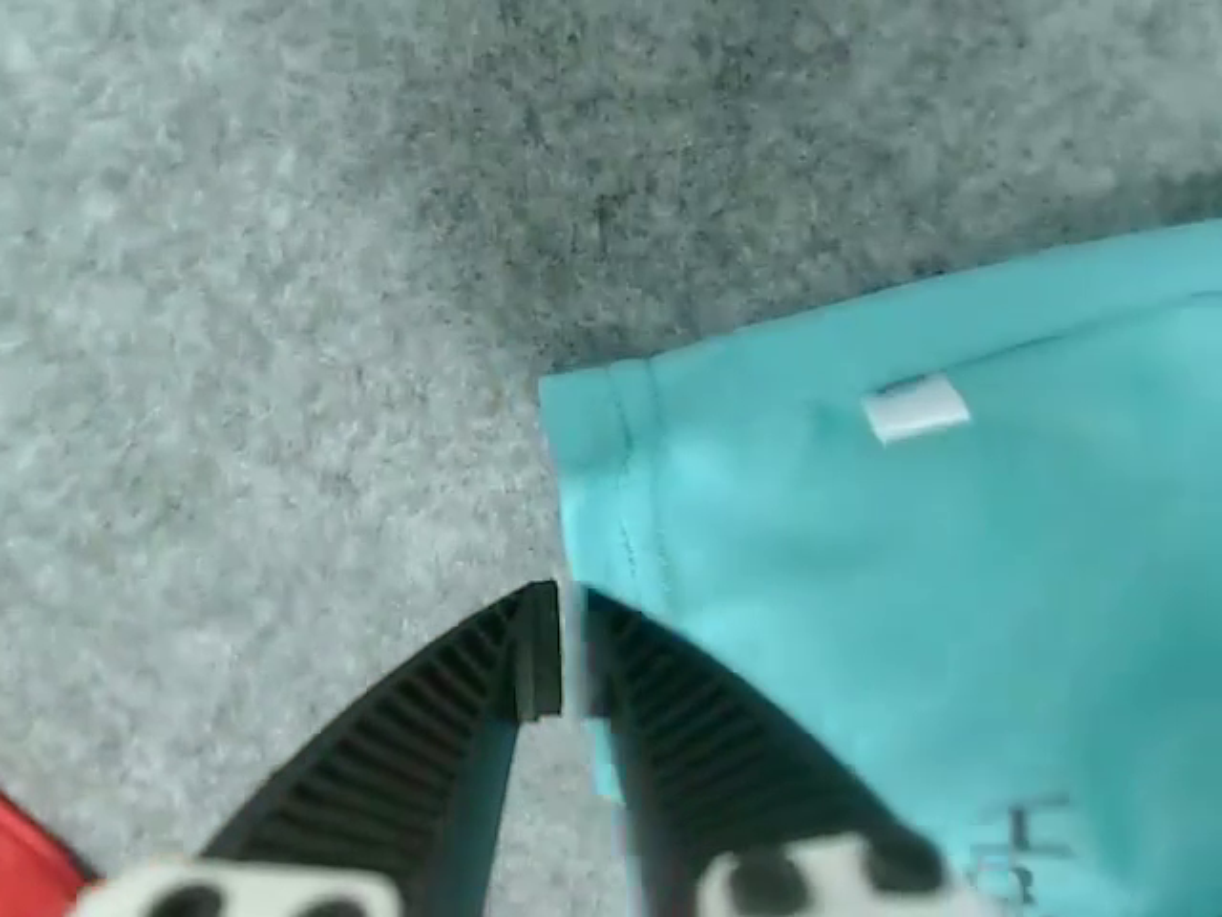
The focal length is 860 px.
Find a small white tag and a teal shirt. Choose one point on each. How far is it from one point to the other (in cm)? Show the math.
Small white tag: at (917, 409), depth ≈ 14.1 cm
Teal shirt: at (917, 575), depth ≈ 14.7 cm
Difference in the image plane ≈ 2.8 cm
Depth difference = 14.7 − 14.1 = 0.6 cm
Distance = √(difference in the image plane² + depth difference²) = √(2.8² + 0.6²) = 2.9 cm
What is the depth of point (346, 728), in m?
0.10
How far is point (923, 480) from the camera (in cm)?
14.3
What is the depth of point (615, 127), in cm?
14.3
